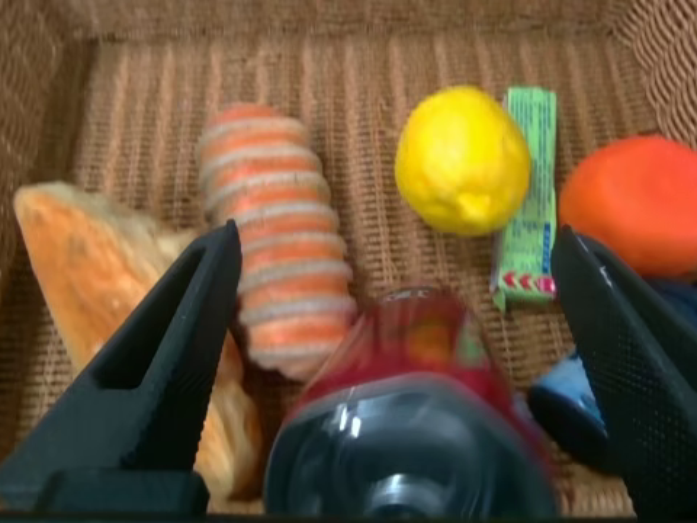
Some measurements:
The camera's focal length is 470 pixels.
Which one is less deep in the scene, the spot at pixel (427,95) or the spot at pixel (641,188)?
A. the spot at pixel (427,95) B. the spot at pixel (641,188)
-> B
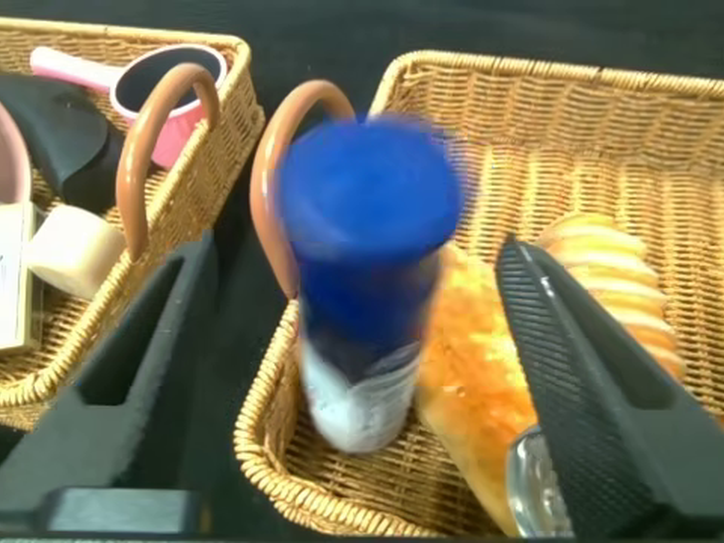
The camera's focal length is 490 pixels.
Which one is less deep in the scene, the spot at pixel (602,187) or the spot at pixel (427,412)?
A. the spot at pixel (427,412) B. the spot at pixel (602,187)
-> A
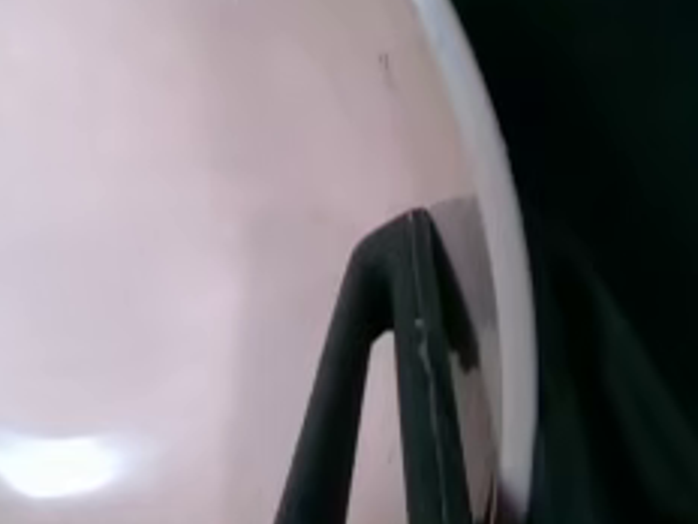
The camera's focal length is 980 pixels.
Which one is less deep in the scene, the spot at pixel (648,399) or the spot at pixel (185,49)?
A. the spot at pixel (185,49) B. the spot at pixel (648,399)
-> B
